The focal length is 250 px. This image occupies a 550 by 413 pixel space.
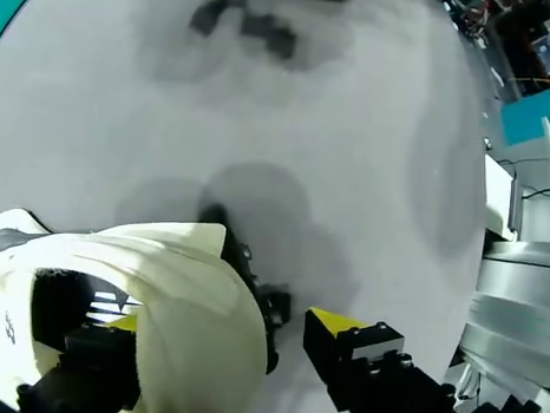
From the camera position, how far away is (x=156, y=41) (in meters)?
0.147

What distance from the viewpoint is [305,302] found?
6.26 inches

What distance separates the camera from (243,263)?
0.149 metres

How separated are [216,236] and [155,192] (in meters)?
0.048

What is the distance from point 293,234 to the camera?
0.524 ft

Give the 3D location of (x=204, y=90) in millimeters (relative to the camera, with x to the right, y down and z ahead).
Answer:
(-46, -80, 153)

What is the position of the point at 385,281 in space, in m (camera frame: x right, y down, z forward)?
(0.086, 0.056, 0.174)

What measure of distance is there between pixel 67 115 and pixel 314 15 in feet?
0.732

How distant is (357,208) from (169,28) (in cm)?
20.1

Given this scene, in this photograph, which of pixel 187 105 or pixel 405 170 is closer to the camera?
pixel 187 105

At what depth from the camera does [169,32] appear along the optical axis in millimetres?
150

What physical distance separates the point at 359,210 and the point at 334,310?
7.3 centimetres

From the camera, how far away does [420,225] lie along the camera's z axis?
0.184m

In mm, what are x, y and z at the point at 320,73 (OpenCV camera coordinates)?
(38, -103, 173)

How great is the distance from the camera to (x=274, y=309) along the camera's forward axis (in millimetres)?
154

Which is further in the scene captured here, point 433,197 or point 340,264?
point 433,197

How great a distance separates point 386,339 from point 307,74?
0.175 metres

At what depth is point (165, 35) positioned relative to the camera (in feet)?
0.489

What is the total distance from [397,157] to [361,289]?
0.348 ft

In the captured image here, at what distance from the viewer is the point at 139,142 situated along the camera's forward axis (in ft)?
0.466
